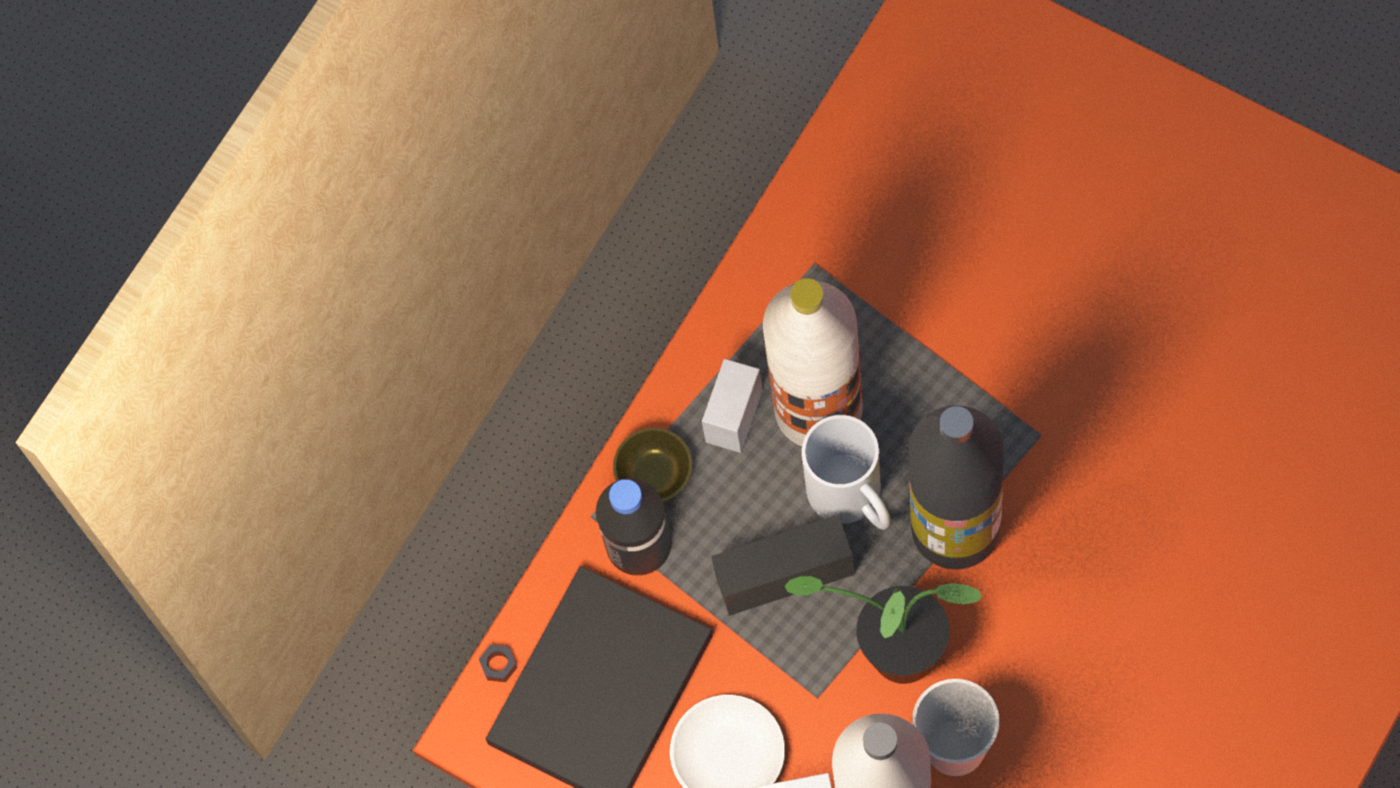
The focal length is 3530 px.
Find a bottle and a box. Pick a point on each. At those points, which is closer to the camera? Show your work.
Bottle: at (881, 754), depth ≈ 308.4 cm
Box: at (732, 405), depth ≈ 346.2 cm
Depths: 308.4 < 346.2
Closer: bottle
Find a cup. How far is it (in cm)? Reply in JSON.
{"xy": [956, 725], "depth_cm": 340.3}
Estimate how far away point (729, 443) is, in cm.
349.6
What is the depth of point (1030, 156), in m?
3.604
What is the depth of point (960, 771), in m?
3.357
